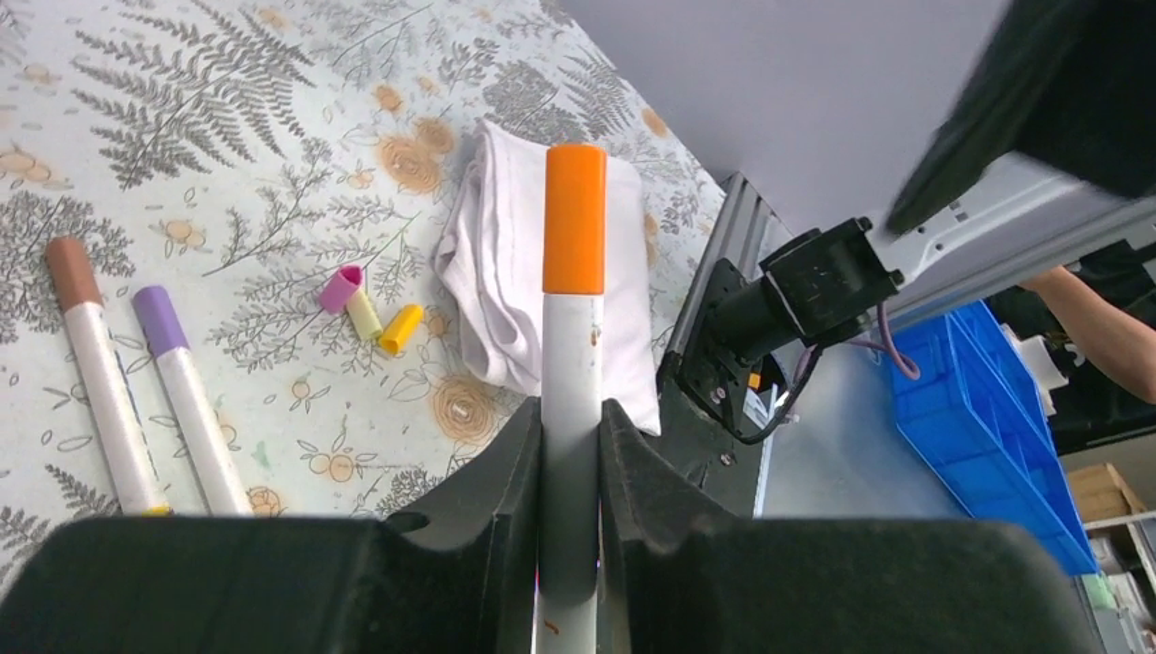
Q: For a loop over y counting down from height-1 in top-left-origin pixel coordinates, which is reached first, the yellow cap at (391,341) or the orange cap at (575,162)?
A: the yellow cap
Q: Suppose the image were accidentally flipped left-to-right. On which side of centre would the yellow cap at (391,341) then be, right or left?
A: right
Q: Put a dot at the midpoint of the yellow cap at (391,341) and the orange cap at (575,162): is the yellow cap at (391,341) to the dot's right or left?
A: left
